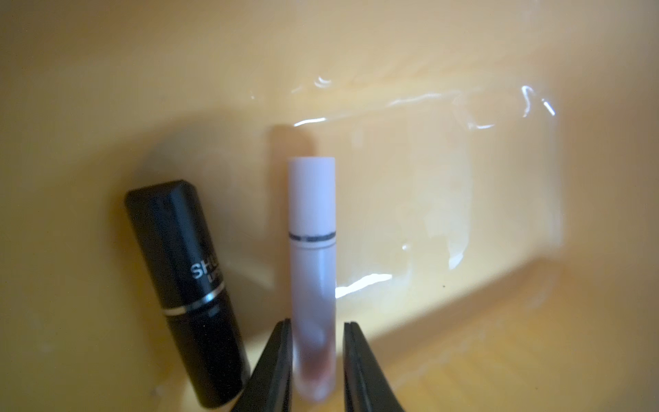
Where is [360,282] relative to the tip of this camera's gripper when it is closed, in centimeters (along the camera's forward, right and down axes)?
(2.4, 1.8, -1.2)

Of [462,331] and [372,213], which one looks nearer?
[372,213]

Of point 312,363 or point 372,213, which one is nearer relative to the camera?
point 312,363

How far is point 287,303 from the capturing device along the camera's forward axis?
0.11m

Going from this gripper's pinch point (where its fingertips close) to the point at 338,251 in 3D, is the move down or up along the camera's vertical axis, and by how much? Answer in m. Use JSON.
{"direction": "up", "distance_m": 0.029}

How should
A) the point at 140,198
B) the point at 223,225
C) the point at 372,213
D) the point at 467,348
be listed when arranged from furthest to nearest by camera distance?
the point at 467,348 → the point at 372,213 → the point at 223,225 → the point at 140,198

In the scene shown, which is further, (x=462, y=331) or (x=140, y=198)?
(x=462, y=331)

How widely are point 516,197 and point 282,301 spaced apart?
6.15 inches

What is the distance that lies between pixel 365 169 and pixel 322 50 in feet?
0.17

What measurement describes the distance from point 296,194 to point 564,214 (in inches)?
7.60

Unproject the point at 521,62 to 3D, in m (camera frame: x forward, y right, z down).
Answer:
(0.134, 0.114, -0.077)

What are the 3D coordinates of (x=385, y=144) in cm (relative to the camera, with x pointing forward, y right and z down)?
(11.4, 3.0, -2.7)

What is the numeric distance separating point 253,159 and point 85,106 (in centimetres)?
5.2

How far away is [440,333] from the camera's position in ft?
0.47

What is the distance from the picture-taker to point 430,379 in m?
0.13

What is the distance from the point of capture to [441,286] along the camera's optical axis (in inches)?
5.46

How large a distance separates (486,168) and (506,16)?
0.08 metres

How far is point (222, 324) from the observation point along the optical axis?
84 mm

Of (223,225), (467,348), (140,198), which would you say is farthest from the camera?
(467,348)

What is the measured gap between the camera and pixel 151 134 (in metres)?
0.08

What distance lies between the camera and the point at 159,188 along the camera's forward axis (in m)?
0.07

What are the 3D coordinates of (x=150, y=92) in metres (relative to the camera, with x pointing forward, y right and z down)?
(0.079, -0.060, -0.035)

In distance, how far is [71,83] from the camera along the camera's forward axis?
6.9 centimetres

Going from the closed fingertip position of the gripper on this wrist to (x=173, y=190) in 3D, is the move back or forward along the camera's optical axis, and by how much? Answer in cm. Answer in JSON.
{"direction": "back", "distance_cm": 2.1}

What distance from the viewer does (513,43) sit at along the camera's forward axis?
0.13m

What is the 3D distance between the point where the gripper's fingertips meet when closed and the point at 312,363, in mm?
13

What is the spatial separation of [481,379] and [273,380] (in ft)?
0.41
